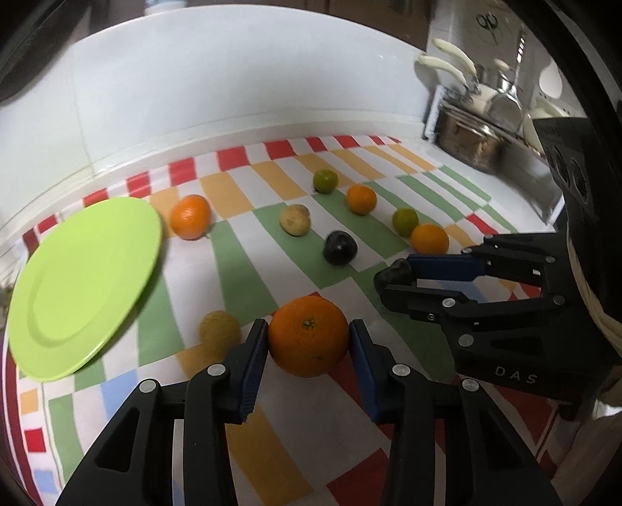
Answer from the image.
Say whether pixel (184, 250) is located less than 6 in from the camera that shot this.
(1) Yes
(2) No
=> 2
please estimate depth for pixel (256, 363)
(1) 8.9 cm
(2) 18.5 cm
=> 1
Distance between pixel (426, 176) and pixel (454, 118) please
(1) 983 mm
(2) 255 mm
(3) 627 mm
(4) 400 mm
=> 2
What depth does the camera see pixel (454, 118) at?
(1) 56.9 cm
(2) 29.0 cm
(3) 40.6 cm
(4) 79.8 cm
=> 3
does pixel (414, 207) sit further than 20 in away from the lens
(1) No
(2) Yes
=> 1
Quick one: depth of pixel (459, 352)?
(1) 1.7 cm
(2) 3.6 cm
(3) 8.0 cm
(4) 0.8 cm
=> 3
